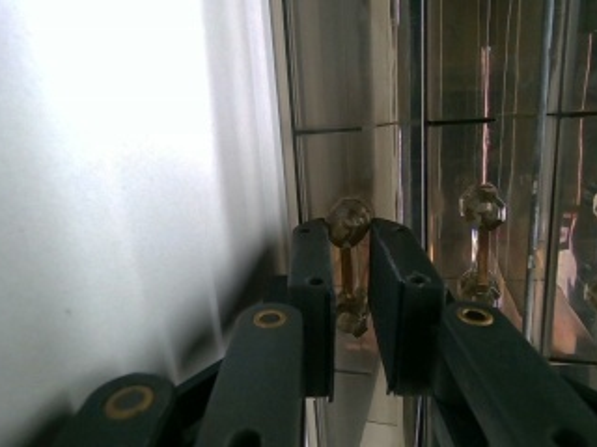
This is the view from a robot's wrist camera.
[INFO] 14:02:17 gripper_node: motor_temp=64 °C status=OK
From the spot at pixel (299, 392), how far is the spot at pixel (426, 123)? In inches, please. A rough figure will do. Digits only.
3
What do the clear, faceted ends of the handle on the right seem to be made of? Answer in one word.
Glass
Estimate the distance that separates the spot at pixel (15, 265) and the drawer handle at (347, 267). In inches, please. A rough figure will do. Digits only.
3
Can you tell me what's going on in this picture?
A dark two-fingered gripper reaches around a shiny handle on a reflective panelled surface, with a pale smooth surface on the left.
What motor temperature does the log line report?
64 °C
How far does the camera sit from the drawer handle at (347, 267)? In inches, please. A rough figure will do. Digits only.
4
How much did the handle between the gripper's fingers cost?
Can't tell from a photo.
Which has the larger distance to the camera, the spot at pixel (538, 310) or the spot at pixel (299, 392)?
spot at pixel (538, 310)
